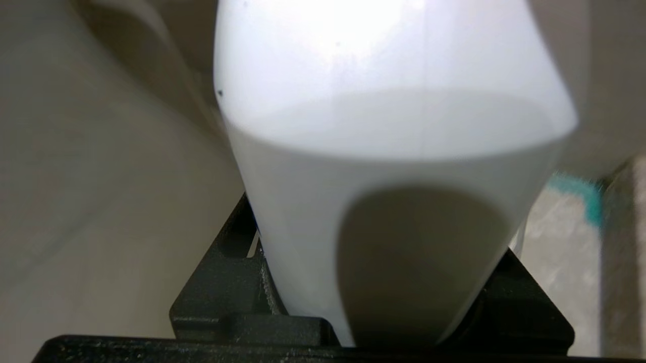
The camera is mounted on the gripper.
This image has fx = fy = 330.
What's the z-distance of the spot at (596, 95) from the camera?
The distance between the lens and the spot at (596, 95) is 10.1 inches.

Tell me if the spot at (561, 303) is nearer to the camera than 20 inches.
Yes.

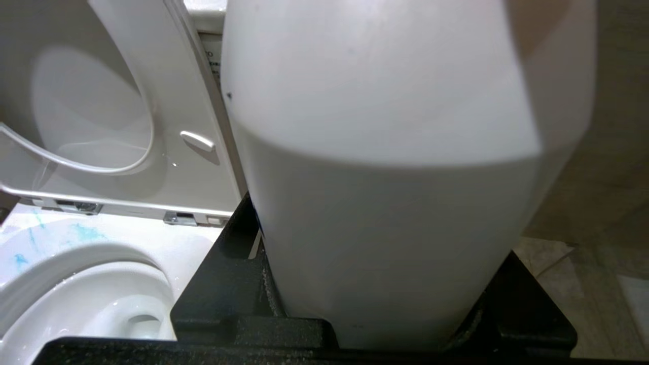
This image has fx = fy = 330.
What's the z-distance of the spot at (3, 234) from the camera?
The distance between the lens and the spot at (3, 234) is 20.5 inches.

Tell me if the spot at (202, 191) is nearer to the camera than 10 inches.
No.

